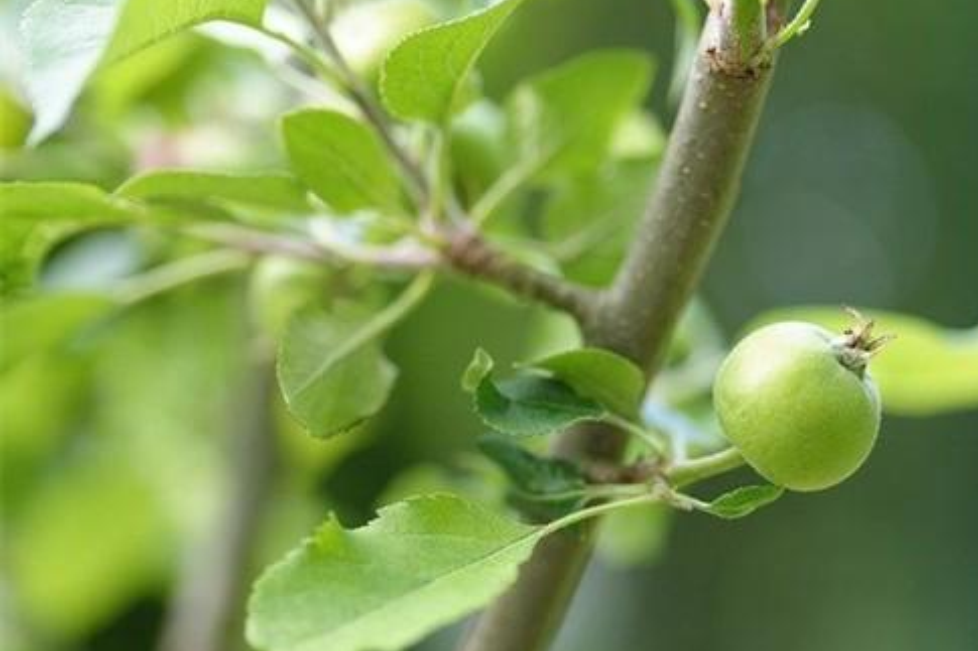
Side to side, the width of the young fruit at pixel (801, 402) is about 2.8 cm.
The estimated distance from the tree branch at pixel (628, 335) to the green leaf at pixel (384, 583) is 8.1 cm.
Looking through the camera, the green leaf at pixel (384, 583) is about 45.8 cm away.
